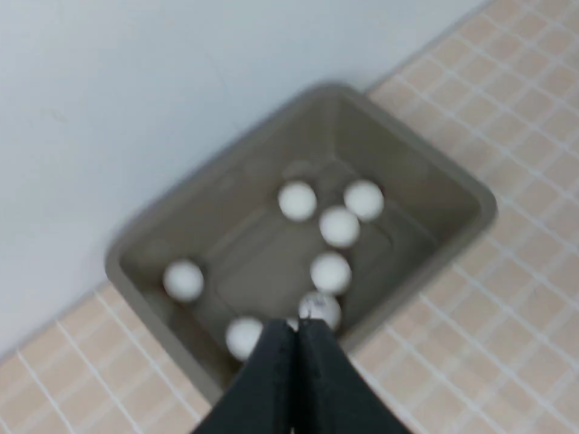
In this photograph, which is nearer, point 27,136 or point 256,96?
point 27,136

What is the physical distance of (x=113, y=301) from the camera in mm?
568

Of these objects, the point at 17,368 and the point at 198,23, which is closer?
the point at 198,23

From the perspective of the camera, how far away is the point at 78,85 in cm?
37.2

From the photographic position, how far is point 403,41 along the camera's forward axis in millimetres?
615

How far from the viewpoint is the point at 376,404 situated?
0.269 feet

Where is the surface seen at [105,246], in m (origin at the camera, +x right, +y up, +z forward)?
(-0.179, -0.029, 0.530)

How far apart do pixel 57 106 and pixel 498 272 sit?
0.42m

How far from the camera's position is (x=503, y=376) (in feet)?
1.64

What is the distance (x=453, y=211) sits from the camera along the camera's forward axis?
0.53m

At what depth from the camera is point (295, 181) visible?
60.7 centimetres

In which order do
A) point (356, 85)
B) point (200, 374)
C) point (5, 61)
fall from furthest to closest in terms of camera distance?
point (356, 85), point (200, 374), point (5, 61)

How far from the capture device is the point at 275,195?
60.3 centimetres

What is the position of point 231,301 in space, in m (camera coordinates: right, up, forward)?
(-0.059, -0.087, 0.558)

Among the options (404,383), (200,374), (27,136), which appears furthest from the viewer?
(404,383)

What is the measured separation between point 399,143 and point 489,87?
18.1 centimetres

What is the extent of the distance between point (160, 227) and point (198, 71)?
5.90 inches

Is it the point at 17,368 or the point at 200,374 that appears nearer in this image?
the point at 200,374

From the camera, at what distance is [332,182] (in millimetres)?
614

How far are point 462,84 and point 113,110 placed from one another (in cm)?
42.5

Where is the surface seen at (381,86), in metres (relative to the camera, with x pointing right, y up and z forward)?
(0.111, 0.158, 0.663)

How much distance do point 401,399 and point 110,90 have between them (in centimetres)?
36.3

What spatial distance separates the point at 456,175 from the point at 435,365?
0.18m
